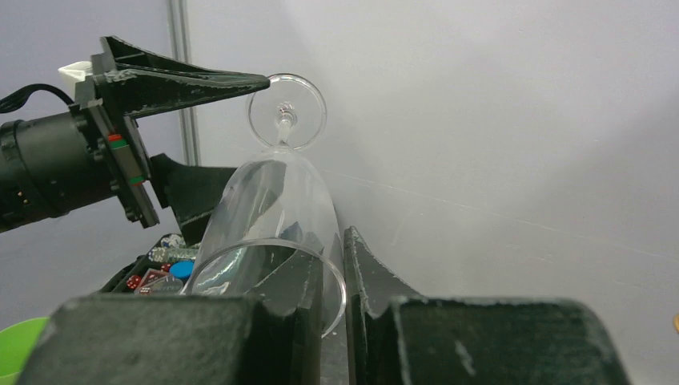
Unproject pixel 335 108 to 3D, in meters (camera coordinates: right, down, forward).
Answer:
(-0.004, -0.171, 0.699)

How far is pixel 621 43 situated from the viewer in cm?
47.2

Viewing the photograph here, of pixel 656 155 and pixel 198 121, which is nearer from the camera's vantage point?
pixel 656 155

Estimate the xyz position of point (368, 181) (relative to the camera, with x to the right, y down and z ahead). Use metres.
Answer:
(0.064, -0.025, 0.718)

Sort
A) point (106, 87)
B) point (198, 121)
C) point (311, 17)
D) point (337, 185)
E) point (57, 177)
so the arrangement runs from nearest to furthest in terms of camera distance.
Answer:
point (106, 87)
point (57, 177)
point (311, 17)
point (337, 185)
point (198, 121)

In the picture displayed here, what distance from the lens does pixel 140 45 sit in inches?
28.59

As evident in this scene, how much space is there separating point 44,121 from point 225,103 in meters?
0.657

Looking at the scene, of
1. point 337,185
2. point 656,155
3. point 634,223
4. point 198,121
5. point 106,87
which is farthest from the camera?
point 198,121

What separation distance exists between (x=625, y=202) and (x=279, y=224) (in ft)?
2.006

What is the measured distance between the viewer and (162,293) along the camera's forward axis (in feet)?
2.063

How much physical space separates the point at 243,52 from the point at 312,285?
2.544 ft

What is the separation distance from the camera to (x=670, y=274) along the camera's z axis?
20.76 inches

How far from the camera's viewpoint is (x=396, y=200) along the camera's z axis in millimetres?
702

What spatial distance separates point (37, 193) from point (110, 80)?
79 millimetres

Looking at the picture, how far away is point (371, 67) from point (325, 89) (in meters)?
0.106

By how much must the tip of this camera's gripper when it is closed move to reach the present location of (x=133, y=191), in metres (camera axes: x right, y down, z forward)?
(-0.115, -0.018, 0.046)

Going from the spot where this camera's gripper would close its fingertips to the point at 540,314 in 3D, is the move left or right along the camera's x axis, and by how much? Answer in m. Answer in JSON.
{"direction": "right", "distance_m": 0.021}

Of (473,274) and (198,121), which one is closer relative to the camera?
(473,274)

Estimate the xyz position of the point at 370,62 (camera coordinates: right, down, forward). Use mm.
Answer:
(60, -242, 639)

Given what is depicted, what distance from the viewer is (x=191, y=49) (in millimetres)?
817

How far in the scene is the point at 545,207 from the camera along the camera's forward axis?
57.9 centimetres

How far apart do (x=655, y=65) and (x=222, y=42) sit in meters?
0.769

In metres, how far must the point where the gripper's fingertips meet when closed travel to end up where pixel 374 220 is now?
0.598

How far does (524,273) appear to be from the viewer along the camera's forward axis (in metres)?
0.628

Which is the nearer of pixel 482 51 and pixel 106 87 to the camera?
pixel 106 87

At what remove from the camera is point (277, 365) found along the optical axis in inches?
1.56

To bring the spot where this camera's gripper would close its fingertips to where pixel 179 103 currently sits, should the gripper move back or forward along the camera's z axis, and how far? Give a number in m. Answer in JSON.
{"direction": "forward", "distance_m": 0.036}
